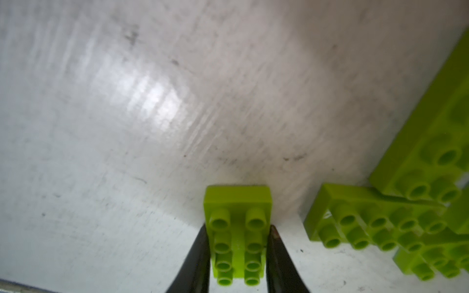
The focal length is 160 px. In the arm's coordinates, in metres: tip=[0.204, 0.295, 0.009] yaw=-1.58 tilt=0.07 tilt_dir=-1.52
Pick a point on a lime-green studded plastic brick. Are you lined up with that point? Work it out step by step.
Lime-green studded plastic brick: at (238, 203)
Spot straight below the gripper: (236, 238)
Gap right in the picture ≈ 0.001 m
Gap up in the picture ≈ 0.032 m
Picture right, in the arm's axes = (cos(yaw), sin(yaw)) = (cos(-1.58), sin(-1.58)) = (-0.009, -1.000)
Picture up, in the arm's axes = (-sin(yaw), cos(yaw)) = (1.000, -0.009)
Move = gap right × picture right + gap up × picture up = 0.001 × (-0.009, -1.000) + 0.032 × (1.000, -0.009) = (0.032, -0.001) m
New position = tip + move = (0.204, 0.295) + (0.032, -0.001) = (0.236, 0.294) m
Length of the move = √(0.032² + (-0.001)²) = 0.032 m
Lined up (within 0.02 m)? 0.032 ≥ 0.02, so no
